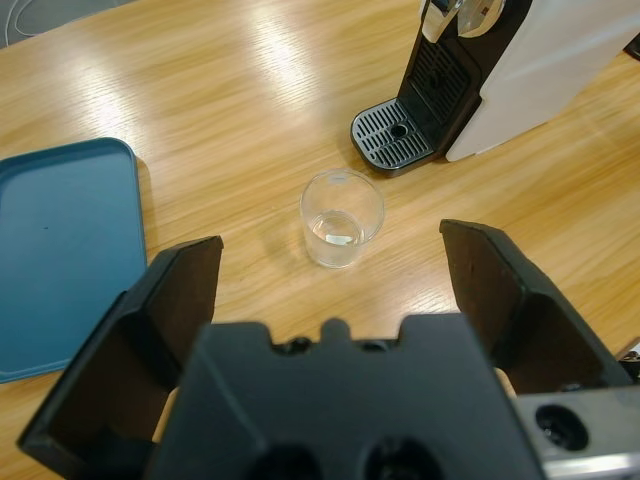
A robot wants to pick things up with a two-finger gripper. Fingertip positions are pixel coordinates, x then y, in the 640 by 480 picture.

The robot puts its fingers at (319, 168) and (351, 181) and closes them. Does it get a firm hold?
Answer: No

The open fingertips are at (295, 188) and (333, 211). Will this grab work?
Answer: Yes

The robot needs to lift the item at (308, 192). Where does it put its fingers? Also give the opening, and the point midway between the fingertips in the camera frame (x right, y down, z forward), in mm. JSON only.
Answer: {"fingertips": [[297, 227], [385, 195]], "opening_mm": 90, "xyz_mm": [15, -45, 278]}

